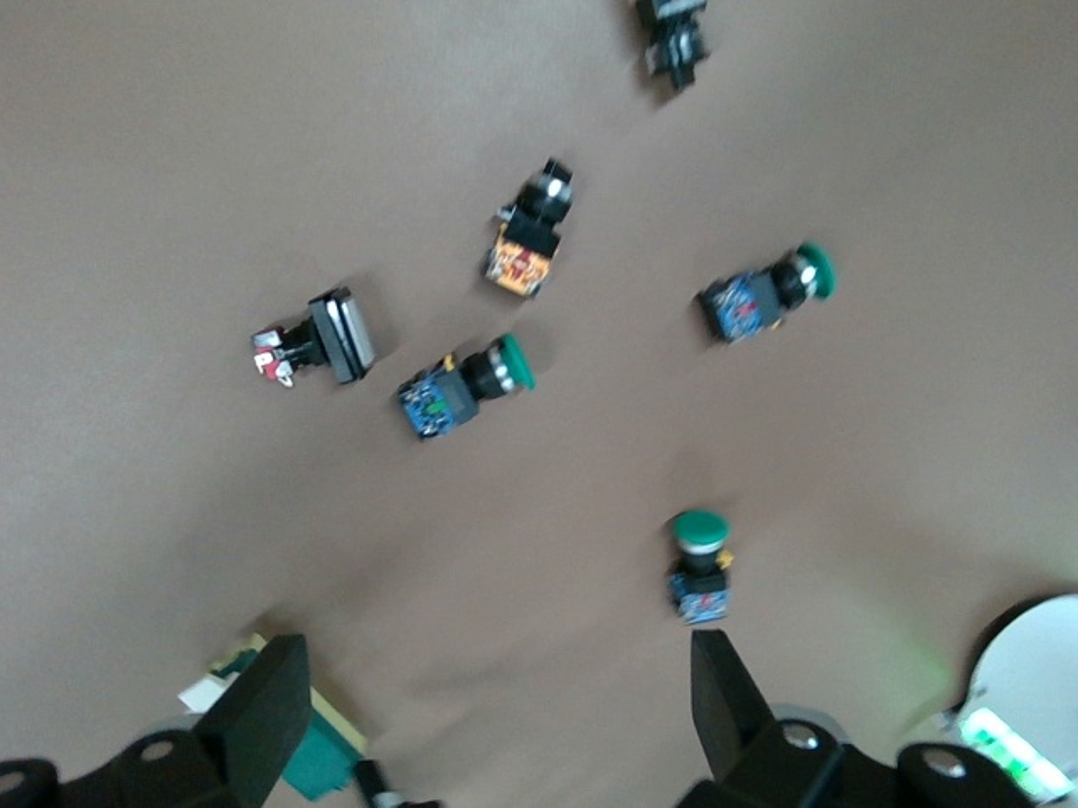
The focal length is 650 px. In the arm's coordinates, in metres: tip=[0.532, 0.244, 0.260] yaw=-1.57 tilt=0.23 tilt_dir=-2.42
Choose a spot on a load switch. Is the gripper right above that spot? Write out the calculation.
Load switch: pixel (320, 766)
Spot straight below the gripper: (459, 397)
Offset right in the image ≈ -0.107 m
Offset up in the image ≈ -0.253 m
Image right, in the arm's axes = (cos(yaw), sin(yaw)) = (cos(-1.57), sin(-1.57)) = (0.001, -1.000)
Image up, in the arm's axes = (-sin(yaw), cos(yaw)) = (1.000, 0.001)
Move = offset right × image right + offset up × image up = -0.107 × (0.001, -1.000) + (-0.253) × (1.000, 0.001) = (-0.253, 0.107) m
Goal = tip + move = (0.532, 0.244) + (-0.253, 0.107) = (0.279, 0.351) m
Distance to move = √((-0.253)² + 0.107²) = 0.275 m
Lined up (within 0.02 m)? 0.275 ≥ 0.02, so no
